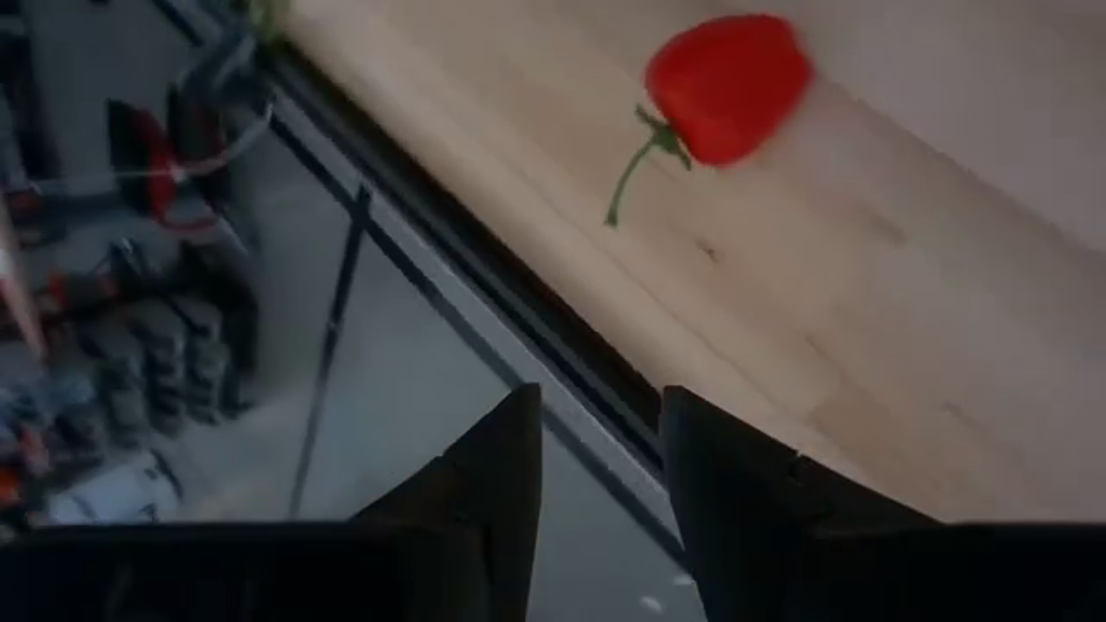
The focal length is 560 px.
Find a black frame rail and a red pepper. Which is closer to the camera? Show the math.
Black frame rail: at (484, 294), depth ~ 25.8 cm
Red pepper: at (724, 83), depth ~ 15.0 cm
Compare the depths: 15.0 < 25.8
Answer: red pepper
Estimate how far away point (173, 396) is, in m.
2.67
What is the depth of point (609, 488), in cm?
152.1
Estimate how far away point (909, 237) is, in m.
0.16
